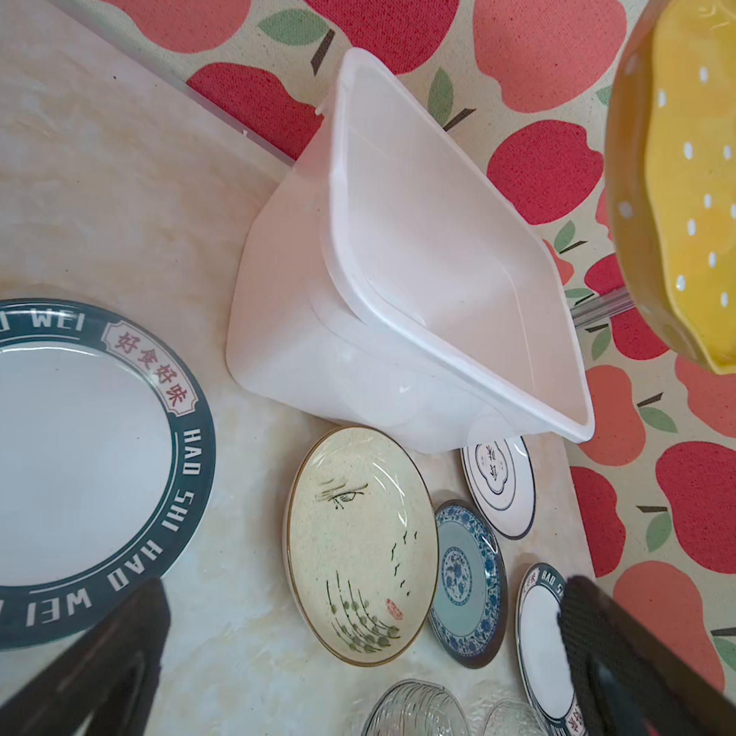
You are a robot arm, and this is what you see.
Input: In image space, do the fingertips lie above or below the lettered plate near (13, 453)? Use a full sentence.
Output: In the image, the fingertips are below the lettered plate near (13, 453).
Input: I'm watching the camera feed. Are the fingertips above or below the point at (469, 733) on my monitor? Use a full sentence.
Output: The fingertips appear above the point at (469, 733) in the picture.
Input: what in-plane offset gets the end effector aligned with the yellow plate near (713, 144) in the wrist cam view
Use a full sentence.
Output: The alignment correction needed for the yellow plate near (713, 144) in the gripper frame is 172 mm right and 86 mm up.
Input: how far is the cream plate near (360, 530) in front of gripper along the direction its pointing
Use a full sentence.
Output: The forward distance from the fingertips along the tool axis to the cream plate near (360, 530) is 208 mm.
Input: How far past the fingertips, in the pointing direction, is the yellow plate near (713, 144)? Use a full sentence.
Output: The approach-axis offset between the TCP and the yellow plate near (713, 144) is 165 mm.
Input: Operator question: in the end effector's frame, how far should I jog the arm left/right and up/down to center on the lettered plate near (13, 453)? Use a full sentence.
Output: In the gripper frame, pointing the fingers straight at the lettered plate near (13, 453) calls for a shift of 199 mm left and 60 mm down.
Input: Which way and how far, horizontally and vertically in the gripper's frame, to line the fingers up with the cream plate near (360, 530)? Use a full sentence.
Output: In the end effector's frame, pointing the fingers straight at the cream plate near (360, 530) calls for a shift of 6 mm left and 211 mm down.
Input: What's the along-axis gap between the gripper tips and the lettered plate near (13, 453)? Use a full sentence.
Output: Ignoring sideways offset, the lettered plate near (13, 453) is ahead of the fingertips along the tool axis by 122 mm.
